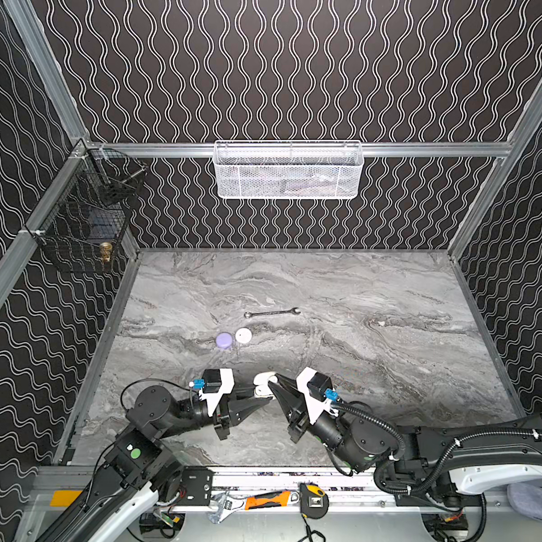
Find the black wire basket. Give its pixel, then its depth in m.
(84, 228), 0.949 m
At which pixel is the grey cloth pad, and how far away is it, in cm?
(540, 503), 72.1 cm
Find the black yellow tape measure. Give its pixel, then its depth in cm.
(311, 497), 72.1 cm
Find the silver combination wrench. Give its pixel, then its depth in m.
(295, 310), 1.063 m
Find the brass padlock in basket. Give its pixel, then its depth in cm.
(105, 247), 83.3 cm
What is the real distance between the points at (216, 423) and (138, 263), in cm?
80.1
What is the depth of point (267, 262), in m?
1.199
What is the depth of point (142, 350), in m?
0.983
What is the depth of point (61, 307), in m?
0.856
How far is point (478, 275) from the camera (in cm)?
113.1
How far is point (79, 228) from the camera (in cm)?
94.6
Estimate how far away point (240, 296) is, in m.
1.106
